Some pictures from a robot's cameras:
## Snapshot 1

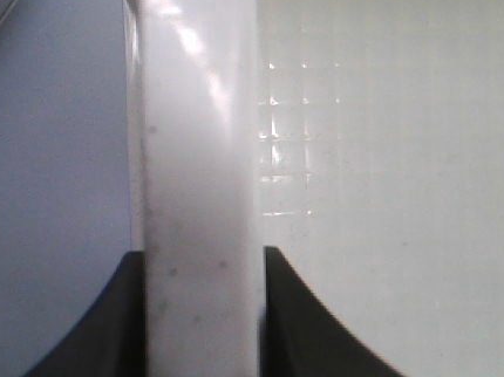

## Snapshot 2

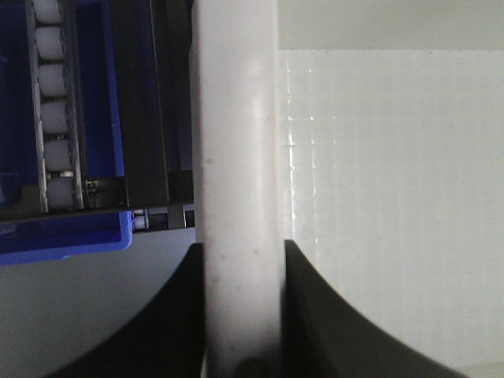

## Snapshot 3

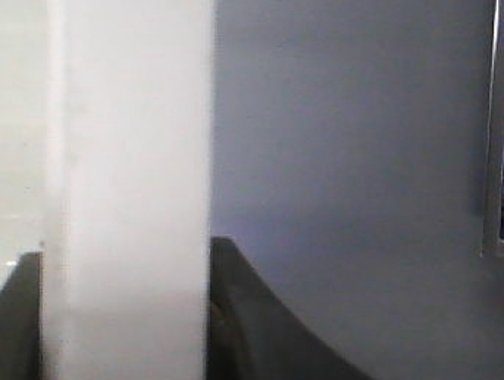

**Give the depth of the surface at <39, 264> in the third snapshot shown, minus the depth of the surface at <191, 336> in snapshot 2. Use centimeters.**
3.6 centimetres.

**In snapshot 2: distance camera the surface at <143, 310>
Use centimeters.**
Approx. 8.5 centimetres.

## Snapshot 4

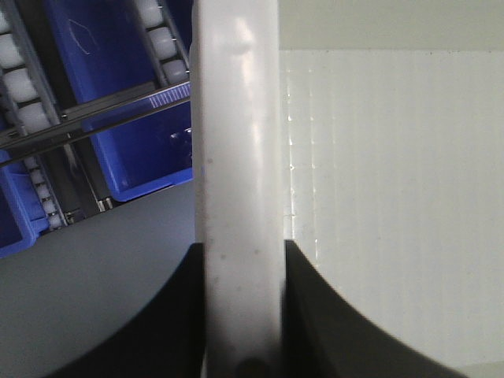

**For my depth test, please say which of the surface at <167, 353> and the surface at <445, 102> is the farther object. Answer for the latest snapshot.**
The surface at <445, 102>.

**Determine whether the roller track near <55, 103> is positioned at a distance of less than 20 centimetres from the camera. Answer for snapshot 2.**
No.

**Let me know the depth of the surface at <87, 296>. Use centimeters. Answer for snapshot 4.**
Approx. 108.6 centimetres.

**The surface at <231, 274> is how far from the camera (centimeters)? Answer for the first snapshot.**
Approx. 8.6 centimetres.

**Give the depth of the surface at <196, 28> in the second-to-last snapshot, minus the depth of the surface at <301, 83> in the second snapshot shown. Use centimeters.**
-21.5 centimetres.

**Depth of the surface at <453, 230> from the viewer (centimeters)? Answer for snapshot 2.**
Approx. 31.5 centimetres.

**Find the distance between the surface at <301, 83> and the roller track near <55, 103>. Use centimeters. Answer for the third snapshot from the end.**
Approx. 23.4 centimetres.

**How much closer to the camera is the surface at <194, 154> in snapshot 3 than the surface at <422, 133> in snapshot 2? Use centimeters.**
22.7 centimetres.

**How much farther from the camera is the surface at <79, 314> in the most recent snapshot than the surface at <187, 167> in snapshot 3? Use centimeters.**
99.7 centimetres.

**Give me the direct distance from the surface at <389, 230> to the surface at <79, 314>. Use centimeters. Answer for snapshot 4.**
Approx. 102.2 centimetres.

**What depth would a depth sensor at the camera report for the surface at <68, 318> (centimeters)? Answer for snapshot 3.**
Approx. 8.3 centimetres.

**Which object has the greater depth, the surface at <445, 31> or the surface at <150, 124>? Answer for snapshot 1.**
The surface at <445, 31>.

